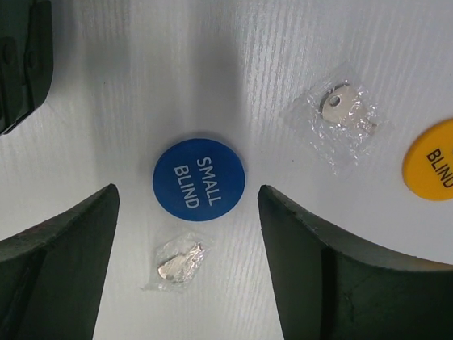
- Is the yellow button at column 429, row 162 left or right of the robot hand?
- right
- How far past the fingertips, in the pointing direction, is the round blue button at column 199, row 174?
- 0.6 inches
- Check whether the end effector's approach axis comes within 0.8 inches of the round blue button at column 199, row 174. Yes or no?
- yes
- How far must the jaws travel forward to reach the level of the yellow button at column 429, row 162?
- 0.8 inches
